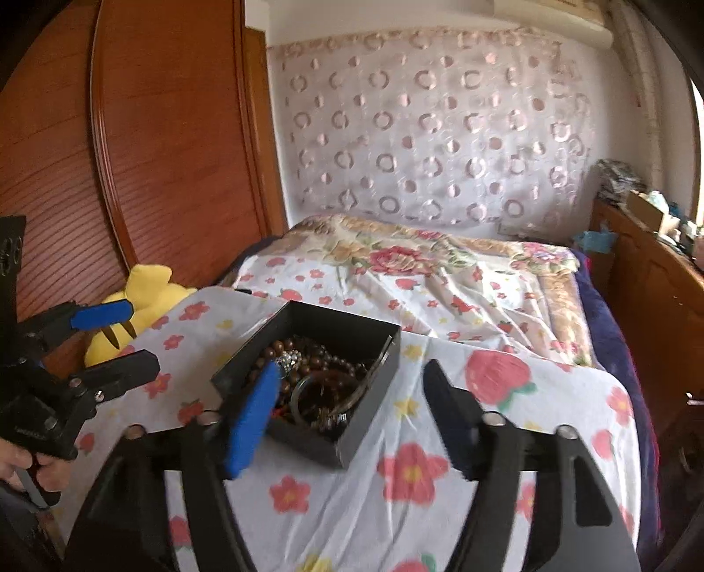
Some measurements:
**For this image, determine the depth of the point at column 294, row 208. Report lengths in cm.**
223.9cm

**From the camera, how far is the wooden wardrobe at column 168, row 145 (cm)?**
67.1cm

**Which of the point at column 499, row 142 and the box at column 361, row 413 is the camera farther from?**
the point at column 499, row 142

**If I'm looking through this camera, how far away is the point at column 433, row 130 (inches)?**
59.8in

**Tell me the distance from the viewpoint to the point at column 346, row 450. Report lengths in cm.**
17.5cm

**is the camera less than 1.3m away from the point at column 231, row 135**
yep

